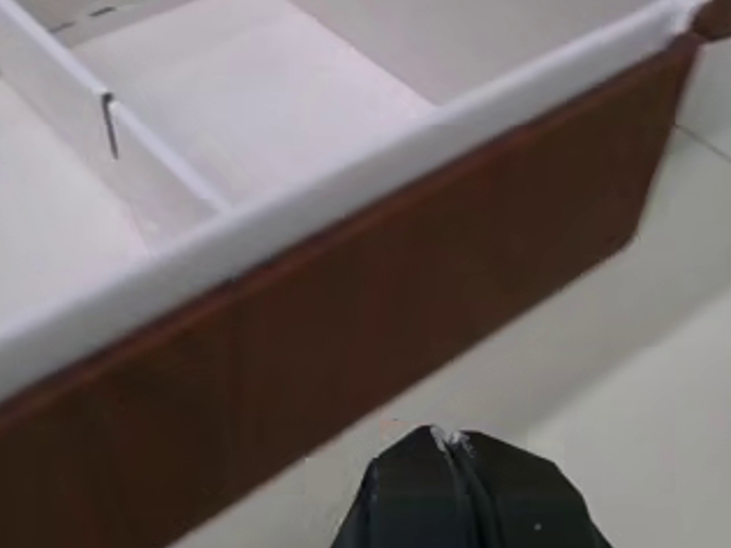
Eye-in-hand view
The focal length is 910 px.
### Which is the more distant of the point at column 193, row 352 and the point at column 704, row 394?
The point at column 704, row 394.

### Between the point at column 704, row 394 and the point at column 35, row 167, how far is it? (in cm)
15.3 centimeters.

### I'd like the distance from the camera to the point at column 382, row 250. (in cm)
14.4 centimeters.

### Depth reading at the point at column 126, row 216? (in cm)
19.7 centimeters.

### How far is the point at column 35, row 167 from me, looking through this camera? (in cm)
20.8 centimeters.

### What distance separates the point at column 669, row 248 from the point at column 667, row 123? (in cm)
3.6 centimeters.

